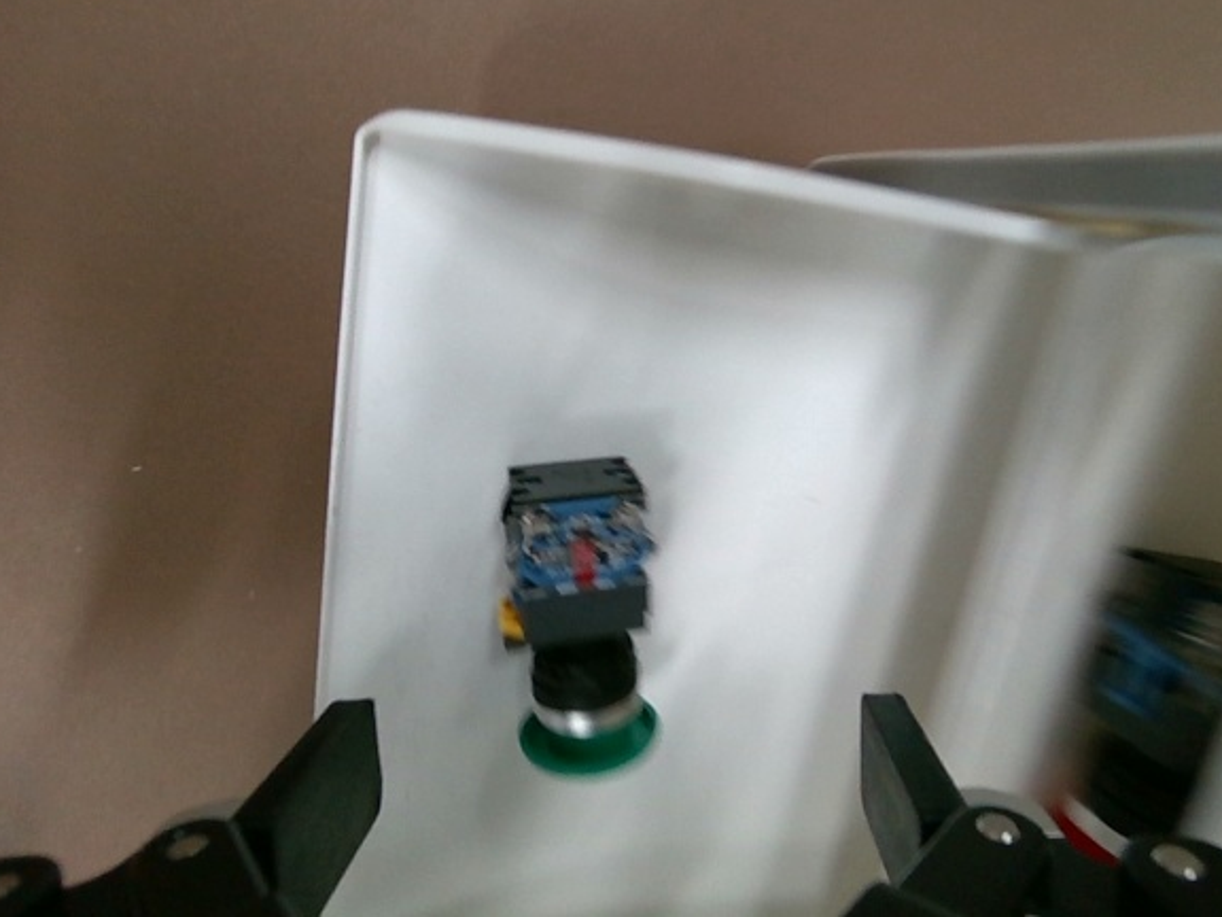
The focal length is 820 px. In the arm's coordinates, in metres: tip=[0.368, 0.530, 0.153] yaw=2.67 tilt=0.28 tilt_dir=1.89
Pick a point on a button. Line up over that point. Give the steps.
Button: pixel (578, 610)
Going straight down, the gripper lands at: (574, 523)
Error right in the picture ≈ -0.002 m
Error up in the picture ≈ -0.023 m
Picture right, in the arm's axes = (cos(yaw), sin(yaw)) = (cos(2.67), sin(2.67)) = (-0.891, 0.454)
Picture up, in the arm's axes = (-sin(yaw), cos(yaw)) = (-0.454, -0.891)
Move = error right · picture right + error up · picture up = -0.002 · (-0.891, 0.454) + (-0.023) · (-0.454, -0.891) = (0.012, 0.020) m
Target = tip + move = (0.368, 0.530) + (0.012, 0.020) = (0.380, 0.550) m
Distance to move = √(0.012² + 0.020²) = 0.023 m
Lined up to begin with (within 0.02 m)? 0.023 ≥ 0.02, so no
